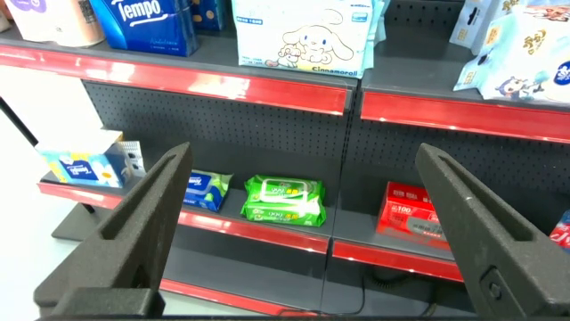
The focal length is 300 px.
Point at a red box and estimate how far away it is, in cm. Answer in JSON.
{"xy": [408, 221], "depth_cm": 67.5}
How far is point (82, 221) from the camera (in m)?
1.164
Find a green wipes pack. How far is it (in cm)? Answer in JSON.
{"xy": [283, 201], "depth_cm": 70.6}
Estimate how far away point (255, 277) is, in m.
0.976
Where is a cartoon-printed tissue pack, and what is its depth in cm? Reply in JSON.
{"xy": [312, 36], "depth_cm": 42.9}
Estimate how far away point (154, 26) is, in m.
0.483
